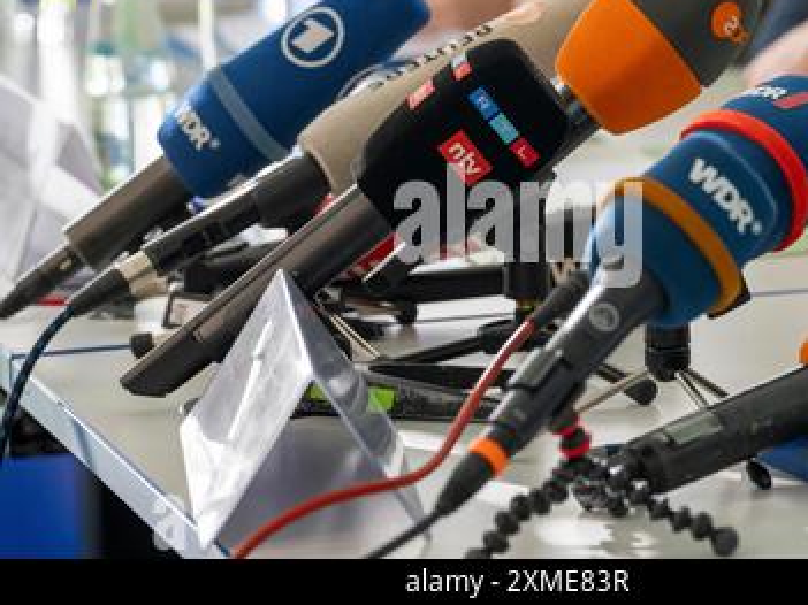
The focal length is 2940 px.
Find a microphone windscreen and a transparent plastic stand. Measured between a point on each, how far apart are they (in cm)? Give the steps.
Microphone windscreen: pixel (404, 81), depth ≈ 164.1 cm
Transparent plastic stand: pixel (286, 447), depth ≈ 152.3 cm
Gap in the image plane ≈ 20.5 cm
Depth gap = 164.1 − 152.3 = 11.8 cm
Total distance = √(gap in the image plane² + depth gap²) = √(20.5² + 11.8²) = 23.7 cm
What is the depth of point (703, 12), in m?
1.512
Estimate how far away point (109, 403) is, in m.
1.671
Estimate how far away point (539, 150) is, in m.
1.493
